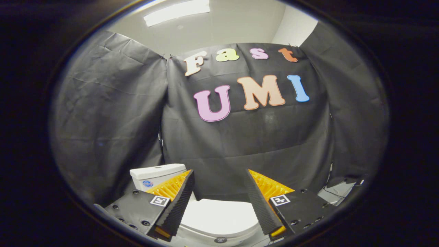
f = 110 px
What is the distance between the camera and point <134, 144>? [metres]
It's roughly 0.564 metres from the lens.
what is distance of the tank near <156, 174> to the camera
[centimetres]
About 42.8 centimetres from the camera.
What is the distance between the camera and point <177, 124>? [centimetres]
Looks like 85.2 centimetres.
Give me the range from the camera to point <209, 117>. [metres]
Close to 0.830 metres.
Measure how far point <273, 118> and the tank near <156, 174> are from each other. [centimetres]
That's roughly 83.5 centimetres.
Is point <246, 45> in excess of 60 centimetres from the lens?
Yes
